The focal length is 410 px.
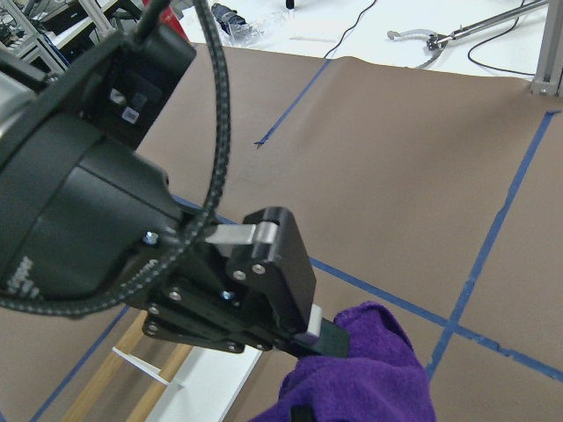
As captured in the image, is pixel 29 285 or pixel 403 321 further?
pixel 403 321

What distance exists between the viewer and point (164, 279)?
0.19 metres

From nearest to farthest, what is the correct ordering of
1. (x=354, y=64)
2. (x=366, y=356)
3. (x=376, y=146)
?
(x=366, y=356) < (x=376, y=146) < (x=354, y=64)

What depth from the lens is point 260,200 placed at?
2.020 feet

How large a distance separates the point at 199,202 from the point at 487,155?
0.43 m

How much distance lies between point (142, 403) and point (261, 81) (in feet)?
1.91

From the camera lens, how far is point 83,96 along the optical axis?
7.01 inches

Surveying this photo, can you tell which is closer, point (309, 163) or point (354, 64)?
point (309, 163)

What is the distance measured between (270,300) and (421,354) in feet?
0.97

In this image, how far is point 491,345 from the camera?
0.41 metres

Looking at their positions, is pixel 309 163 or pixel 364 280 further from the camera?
pixel 309 163

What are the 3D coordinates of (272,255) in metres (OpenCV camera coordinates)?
(-0.004, 0.020, 0.174)

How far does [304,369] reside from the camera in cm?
22.0

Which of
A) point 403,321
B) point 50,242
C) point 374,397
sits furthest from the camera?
point 403,321

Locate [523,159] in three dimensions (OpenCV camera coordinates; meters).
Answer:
(0.305, -0.064, 0.514)

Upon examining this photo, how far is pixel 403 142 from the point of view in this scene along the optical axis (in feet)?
1.94

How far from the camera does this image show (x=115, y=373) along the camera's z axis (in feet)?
1.73

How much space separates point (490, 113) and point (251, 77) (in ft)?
1.45

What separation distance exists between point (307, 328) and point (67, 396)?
468mm

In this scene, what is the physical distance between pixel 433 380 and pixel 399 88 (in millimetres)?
446

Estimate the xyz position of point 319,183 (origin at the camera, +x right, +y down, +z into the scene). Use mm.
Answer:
(55, -39, 599)

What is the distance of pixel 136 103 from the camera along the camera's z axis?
21.2 cm

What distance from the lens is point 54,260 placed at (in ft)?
0.50
